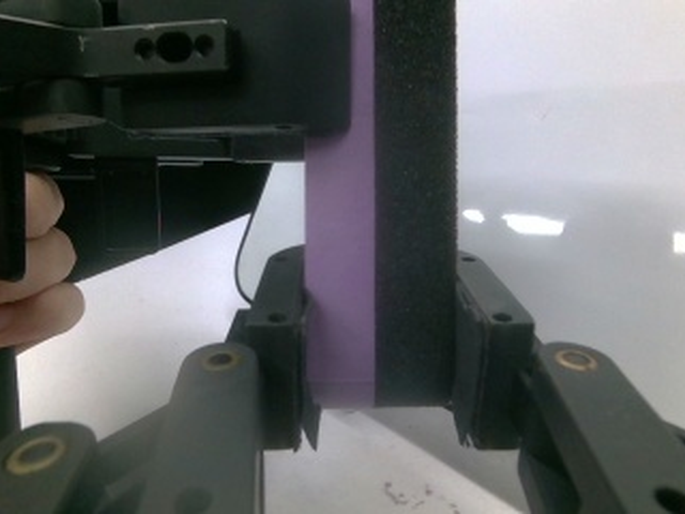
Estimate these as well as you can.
1. Which is the more distant of the spot at pixel column 230, row 76 and the spot at pixel column 178, row 330?
[A] the spot at pixel column 178, row 330
[B] the spot at pixel column 230, row 76
A
2. How far into the scene is the spot at pixel column 360, row 114, counting from the camera?
[A] 15.4 cm
[B] 29.9 cm
[C] 7.9 cm
[D] 58.3 cm
C
3. Report the depth value at the spot at pixel column 97, row 382.
[A] 28.7 cm
[B] 61.8 cm
[C] 13.3 cm
[D] 6.2 cm
A
4. Tell me how far into the scene the spot at pixel column 465, row 296 sits, measured from the camera.
[A] 4.4 cm
[B] 33.2 cm
[C] 8.6 cm
[D] 16.9 cm
C
